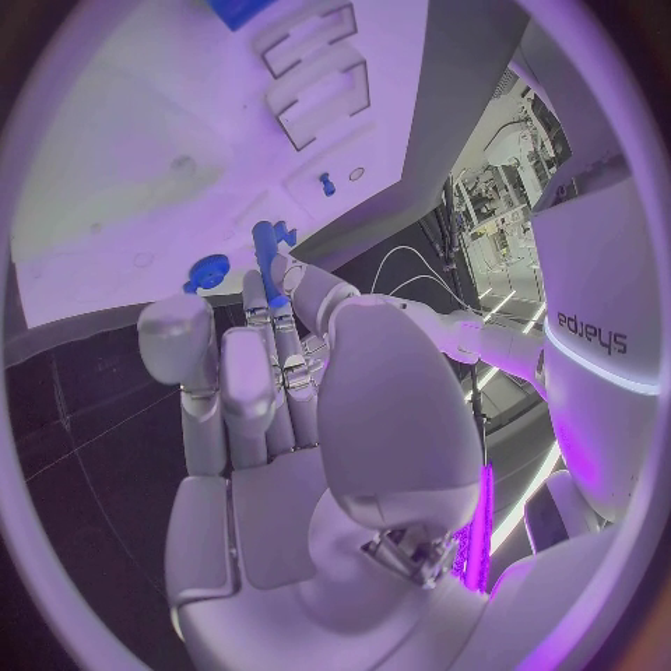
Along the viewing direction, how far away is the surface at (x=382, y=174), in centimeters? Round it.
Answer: 24
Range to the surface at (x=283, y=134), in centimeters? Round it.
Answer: 12
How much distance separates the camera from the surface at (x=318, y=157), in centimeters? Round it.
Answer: 16
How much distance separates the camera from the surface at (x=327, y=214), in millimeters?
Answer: 288
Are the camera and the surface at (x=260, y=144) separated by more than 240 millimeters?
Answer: No
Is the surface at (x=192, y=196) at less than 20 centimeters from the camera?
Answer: Yes
